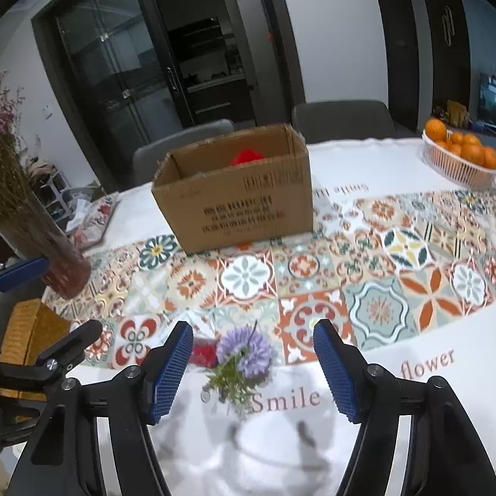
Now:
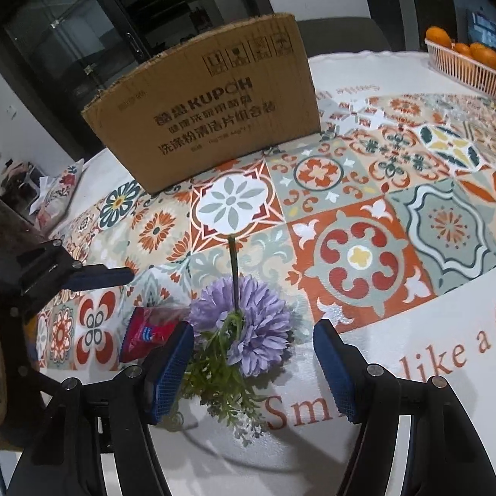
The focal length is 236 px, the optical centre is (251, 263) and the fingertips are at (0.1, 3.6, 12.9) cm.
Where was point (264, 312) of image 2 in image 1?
[258, 347]
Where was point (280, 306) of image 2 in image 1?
[267, 345]
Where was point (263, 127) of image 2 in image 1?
[274, 226]
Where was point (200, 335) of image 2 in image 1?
[225, 354]
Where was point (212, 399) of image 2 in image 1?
[224, 390]
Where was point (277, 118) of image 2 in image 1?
[284, 222]
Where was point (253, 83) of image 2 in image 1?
[272, 199]
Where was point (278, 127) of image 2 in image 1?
[283, 227]
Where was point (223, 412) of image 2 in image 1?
[229, 397]
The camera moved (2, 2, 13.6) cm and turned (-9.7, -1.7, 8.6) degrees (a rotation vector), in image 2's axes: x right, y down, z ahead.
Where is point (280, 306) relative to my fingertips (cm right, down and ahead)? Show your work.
In image 1: (267, 345)
Lens distortion: small
Corrected for the turn = (267, 345) rotated by (9.7, 1.7, -8.6) degrees = (282, 299)
Parallax in y = 299 − 306 = -7 px, too small to triangulate
Depth by eye ≈ 13.7 cm
Right of the camera = (x − centre x) × depth ÷ focal length = (280 − 251) × 13.7 ÷ 236 = 1.7 cm
Down from the camera = (y − centre y) × depth ÷ focal length = (306 − 263) × 13.7 ÷ 236 = 2.5 cm
Offset = (right, down, depth) − fingertips = (1.7, 2.5, 13.7) − (0.1, 3.6, 12.9) = (1.6, -1.1, 0.8) cm
If I closed now, would that point be between the fingertips? maybe
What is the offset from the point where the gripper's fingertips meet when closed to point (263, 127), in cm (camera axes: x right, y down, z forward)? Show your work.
In image 1: (274, 226)
Lens distortion: too large to triangulate
Depth by eye ≈ 22.5 cm
Right of the camera ≈ 1.2 cm
Down from the camera ≈ -14.7 cm
Offset = (right, down, depth) − fingertips = (1.2, -14.7, 22.5) − (0.1, 3.6, 12.9) = (1.1, -18.3, 9.6) cm
If I closed now, would that point be between the fingertips? no
